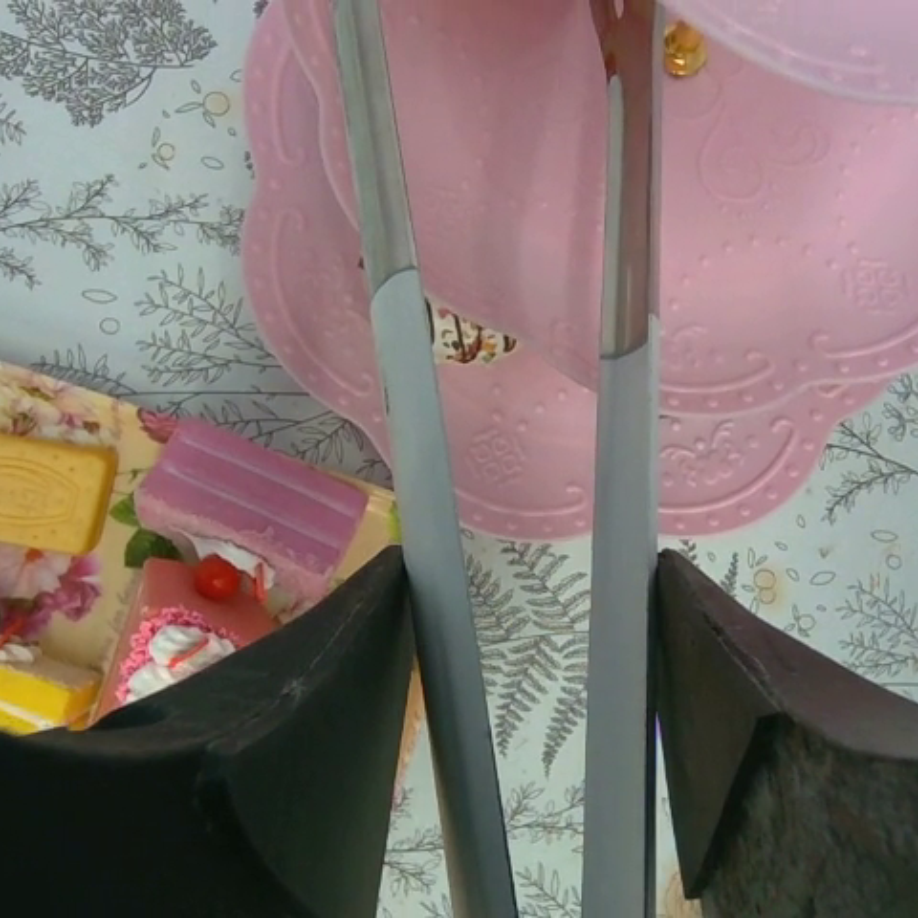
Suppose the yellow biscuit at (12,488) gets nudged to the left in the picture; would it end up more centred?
no
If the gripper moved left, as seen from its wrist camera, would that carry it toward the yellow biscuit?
yes
